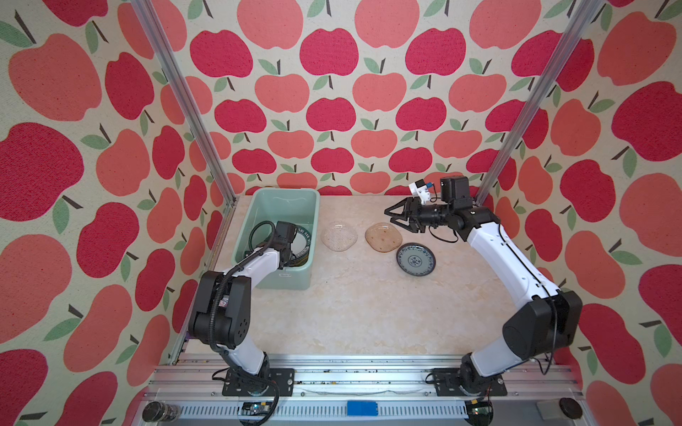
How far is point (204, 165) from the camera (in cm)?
106.8
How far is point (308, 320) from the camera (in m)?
0.879
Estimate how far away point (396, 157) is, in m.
1.116
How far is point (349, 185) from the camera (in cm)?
122.9
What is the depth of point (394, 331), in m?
0.847
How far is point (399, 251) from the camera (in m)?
1.034
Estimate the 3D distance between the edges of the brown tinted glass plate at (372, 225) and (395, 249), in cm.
14.0
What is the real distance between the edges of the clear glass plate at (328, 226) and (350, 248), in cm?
13.6
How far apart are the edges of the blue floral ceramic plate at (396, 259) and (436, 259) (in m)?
0.155
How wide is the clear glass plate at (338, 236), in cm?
14.4
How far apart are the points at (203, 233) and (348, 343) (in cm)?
70.2
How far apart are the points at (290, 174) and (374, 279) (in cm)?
58.8
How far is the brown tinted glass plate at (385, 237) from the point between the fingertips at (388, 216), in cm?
33.7
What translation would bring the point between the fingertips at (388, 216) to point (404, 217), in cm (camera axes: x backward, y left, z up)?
7.9, -2.7, -0.6
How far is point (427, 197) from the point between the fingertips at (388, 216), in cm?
12.1
